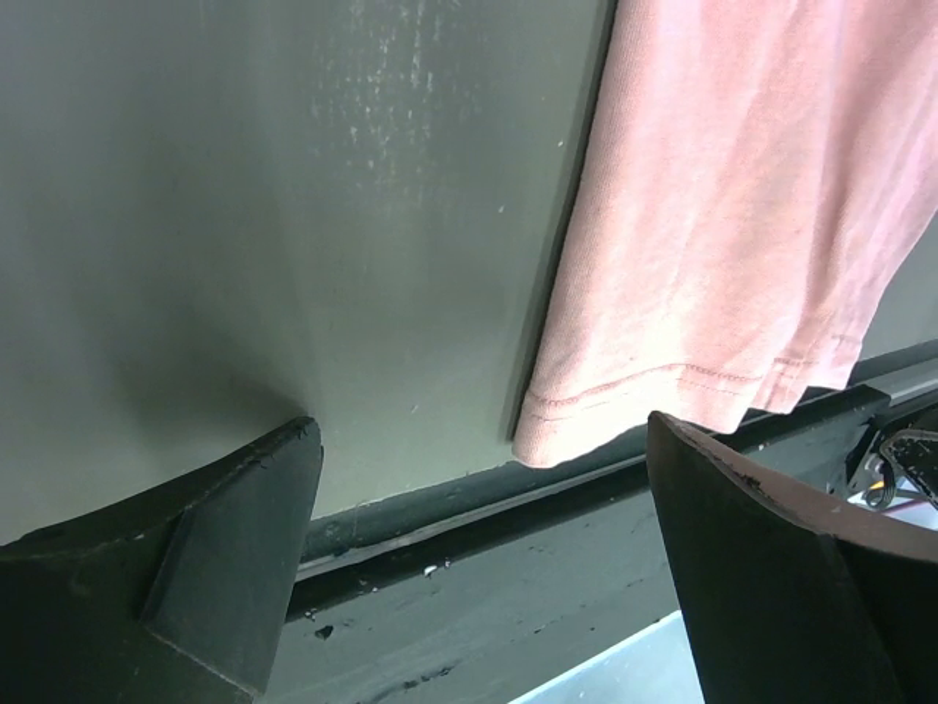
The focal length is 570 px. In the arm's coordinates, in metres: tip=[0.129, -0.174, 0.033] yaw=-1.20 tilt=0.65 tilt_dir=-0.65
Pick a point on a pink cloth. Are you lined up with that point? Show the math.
Pink cloth: at (756, 197)
Going straight down, the gripper lands at: (438, 385)
Offset right in the picture: about 0.115 m
Offset up in the picture: about 0.039 m
Picture right, in the arm's axes = (cos(yaw), sin(yaw)) = (cos(-1.20), sin(-1.20)) = (0.362, -0.932)
Picture up, in the arm's axes = (-sin(yaw), cos(yaw)) = (0.932, 0.362)
Move = offset right * picture right + offset up * picture up = 0.115 * (0.362, -0.932) + 0.039 * (0.932, 0.362) = (0.078, -0.093) m
New position = tip + move = (0.129, -0.174) + (0.078, -0.093) = (0.207, -0.267) m
Length of the move = sqrt(0.078^2 + (-0.093)^2) = 0.121 m
Lined up (within 0.02 m)? 0.121 >= 0.02, so no
